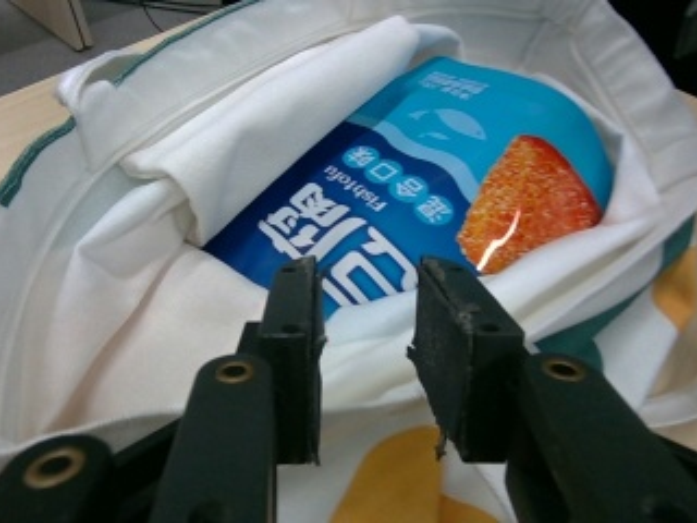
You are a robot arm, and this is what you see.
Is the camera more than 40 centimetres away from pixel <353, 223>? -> No.
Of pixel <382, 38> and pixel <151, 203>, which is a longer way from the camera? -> pixel <382, 38>
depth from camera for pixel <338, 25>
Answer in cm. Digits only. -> 25.1
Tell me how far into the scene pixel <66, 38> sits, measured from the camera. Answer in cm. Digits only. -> 154.0
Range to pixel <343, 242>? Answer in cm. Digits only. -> 20.2
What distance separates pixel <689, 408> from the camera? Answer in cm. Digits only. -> 26.1
